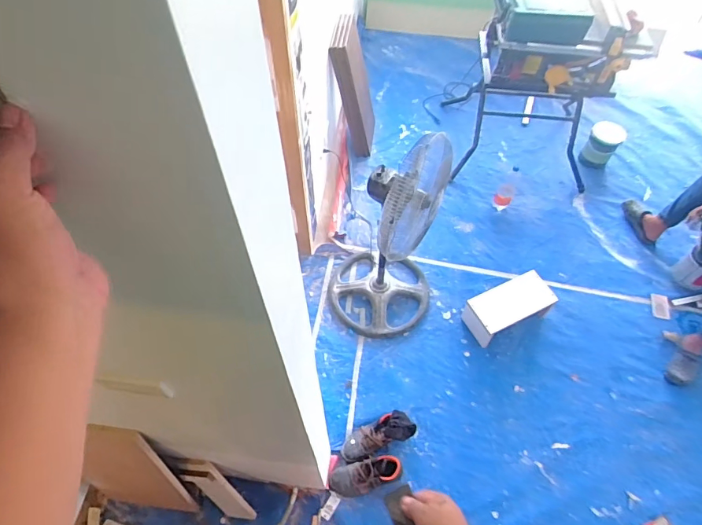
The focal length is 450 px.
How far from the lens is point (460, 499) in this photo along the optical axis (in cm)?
162.4

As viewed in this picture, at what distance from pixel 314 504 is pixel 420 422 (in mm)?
500

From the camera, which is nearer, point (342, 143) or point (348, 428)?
point (348, 428)

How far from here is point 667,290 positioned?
6.214ft

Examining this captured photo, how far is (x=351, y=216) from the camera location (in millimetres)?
2335

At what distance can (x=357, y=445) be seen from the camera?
1.680 meters

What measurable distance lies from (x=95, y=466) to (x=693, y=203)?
234.6 cm

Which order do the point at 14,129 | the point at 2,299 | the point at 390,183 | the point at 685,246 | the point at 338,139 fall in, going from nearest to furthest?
the point at 2,299, the point at 14,129, the point at 390,183, the point at 685,246, the point at 338,139

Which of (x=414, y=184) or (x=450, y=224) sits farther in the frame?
(x=450, y=224)

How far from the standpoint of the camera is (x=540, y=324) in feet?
6.337

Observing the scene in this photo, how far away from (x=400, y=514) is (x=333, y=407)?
123.9 cm

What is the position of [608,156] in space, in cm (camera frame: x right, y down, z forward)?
(141.3, -58.0, 246.0)

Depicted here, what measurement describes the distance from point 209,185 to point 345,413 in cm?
163.8

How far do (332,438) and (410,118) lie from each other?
1952 mm

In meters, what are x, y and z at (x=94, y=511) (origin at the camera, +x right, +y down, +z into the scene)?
(-0.914, 0.886, 1.596)

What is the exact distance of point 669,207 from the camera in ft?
6.768

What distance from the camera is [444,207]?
7.551 ft

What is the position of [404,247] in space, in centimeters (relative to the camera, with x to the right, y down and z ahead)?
(20.0, -5.4, 166.4)

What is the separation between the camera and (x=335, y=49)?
2.157m

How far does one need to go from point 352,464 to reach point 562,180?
1859mm

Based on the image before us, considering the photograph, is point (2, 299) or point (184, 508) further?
point (184, 508)

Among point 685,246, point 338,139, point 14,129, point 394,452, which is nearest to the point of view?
point 14,129

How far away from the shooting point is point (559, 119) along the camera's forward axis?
2576mm
